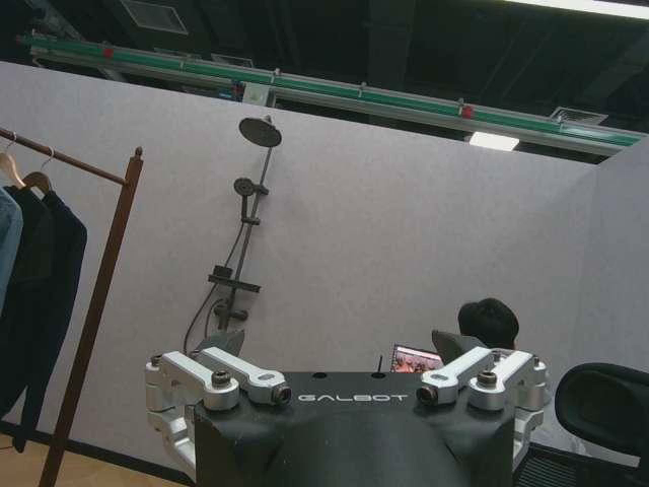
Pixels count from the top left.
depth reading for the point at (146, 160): 2.44 m
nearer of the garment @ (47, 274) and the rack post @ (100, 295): the garment
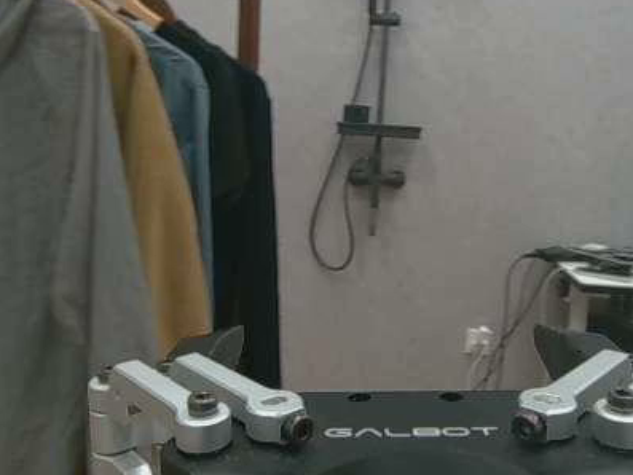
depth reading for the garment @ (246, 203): 1.01 m
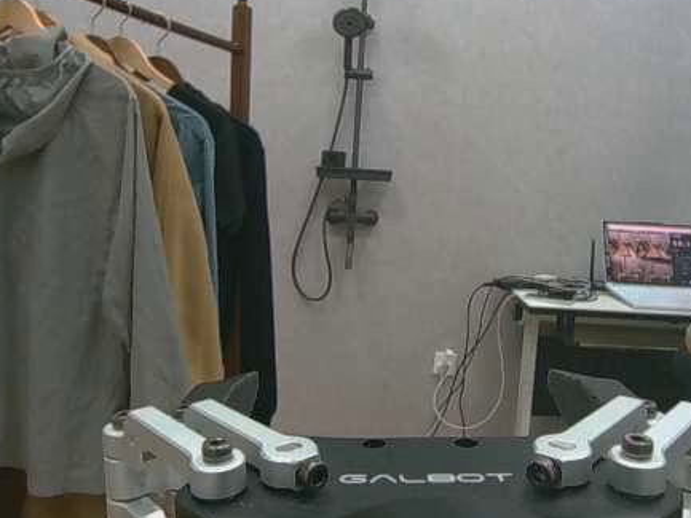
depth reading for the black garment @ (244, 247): 1.25 m
